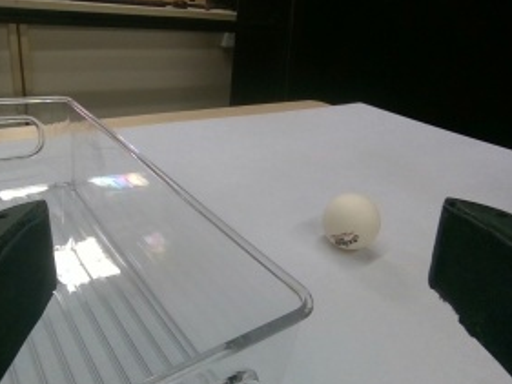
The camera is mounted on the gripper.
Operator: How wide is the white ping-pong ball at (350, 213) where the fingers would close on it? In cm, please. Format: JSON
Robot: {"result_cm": 3.7}
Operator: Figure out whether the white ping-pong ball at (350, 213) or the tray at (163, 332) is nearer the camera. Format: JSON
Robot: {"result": "tray"}
